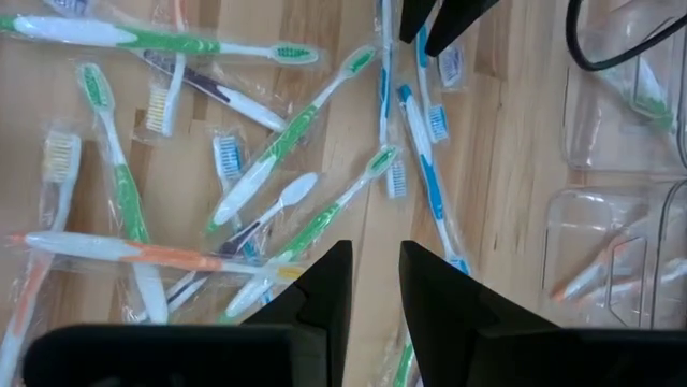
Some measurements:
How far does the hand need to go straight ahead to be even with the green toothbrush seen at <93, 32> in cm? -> Around 13.4 centimetres.
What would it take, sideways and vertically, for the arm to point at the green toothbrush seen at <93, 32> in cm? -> 16.1 centimetres left, then 7.4 centimetres up.
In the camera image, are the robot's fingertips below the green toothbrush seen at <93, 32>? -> Yes.
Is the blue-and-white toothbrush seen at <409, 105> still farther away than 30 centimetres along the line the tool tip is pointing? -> No.
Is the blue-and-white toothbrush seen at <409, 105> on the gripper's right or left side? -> Right.
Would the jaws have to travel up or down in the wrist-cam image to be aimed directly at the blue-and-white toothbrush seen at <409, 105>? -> Up.
